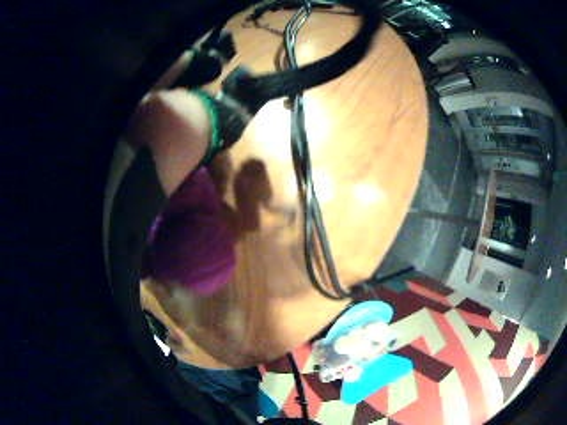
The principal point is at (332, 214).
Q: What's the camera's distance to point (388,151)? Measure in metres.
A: 0.114 metres
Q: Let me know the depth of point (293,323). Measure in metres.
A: 0.106 metres
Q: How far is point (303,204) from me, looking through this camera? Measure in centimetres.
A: 9.6 centimetres
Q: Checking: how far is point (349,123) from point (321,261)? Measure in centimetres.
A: 11.0 centimetres
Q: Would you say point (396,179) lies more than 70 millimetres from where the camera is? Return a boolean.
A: true
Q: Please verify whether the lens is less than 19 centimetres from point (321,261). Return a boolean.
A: true
